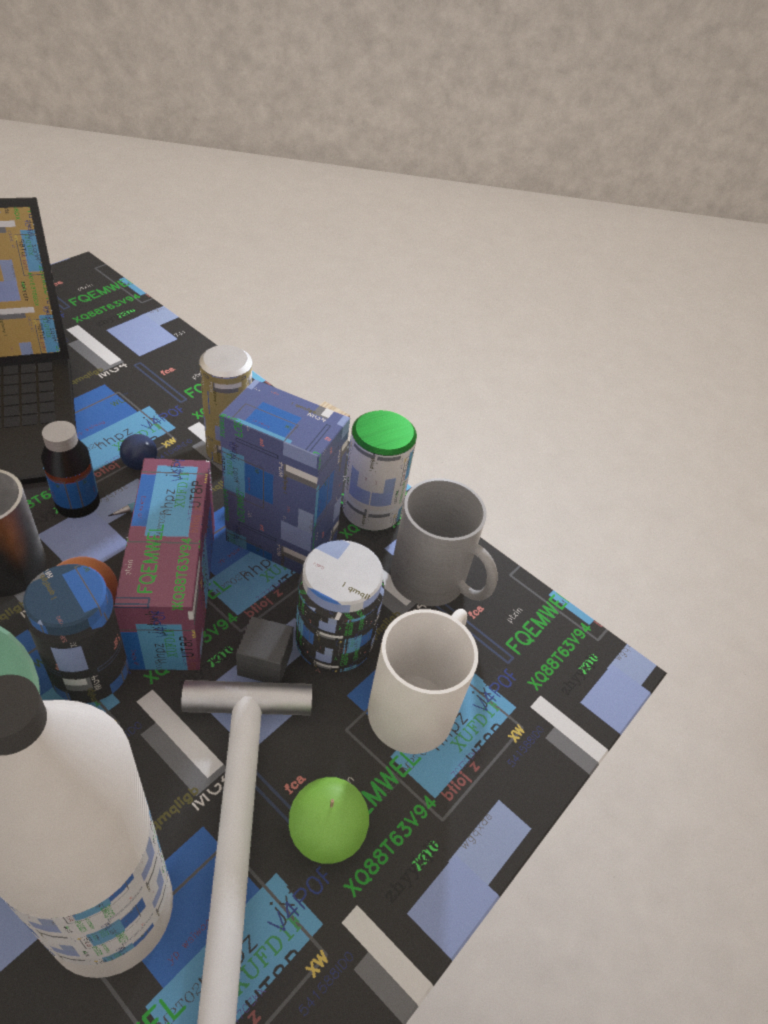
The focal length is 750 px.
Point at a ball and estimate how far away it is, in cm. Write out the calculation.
Location: (137, 450)
Endpoints: (123, 462), (151, 439)
Size in pixels = √((151 − 123)² + (462 − 439)²) = 36 px
Real size ≈ 3.8 cm
Distance from the camera = focal length × real size / size in pixels = 750 × 3.8 / 36 = 79.2 cm
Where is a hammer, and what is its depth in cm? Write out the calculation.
Location: (235, 825)
Endpoints: (236, 1011), (247, 682)
Size in pixels = √((247 − 236)² + (1011 − 682)²) = 329 px
Real size ≈ 23.8 cm
Distance from the camera = focal length × real size / size in pixels = 750 × 23.8 / 329 = 54.3 cm
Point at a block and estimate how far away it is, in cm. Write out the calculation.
Location: (264, 650)
Endpoints: (257, 680), (271, 621)
Size in pixels = √((271 − 257)² + (680 − 621)²) = 61 px
Real size ≈ 5.5 cm
Distance from the camera = focal length × real size / size in pixels = 750 × 5.5 / 61 = 67.6 cm
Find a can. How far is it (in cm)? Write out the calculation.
Location: (378, 469)
Endpoints: (364, 529), (388, 411)
Size in pixels = √((388 − 364)² + (529 − 411)²) = 120 px
Real size ≈ 13.1 cm
Distance from the camera = focal length × real size / size in pixels = 750 × 13.1 / 120 = 81.9 cm
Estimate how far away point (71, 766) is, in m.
0.347
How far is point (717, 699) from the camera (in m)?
1.589
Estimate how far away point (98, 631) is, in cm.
58.6
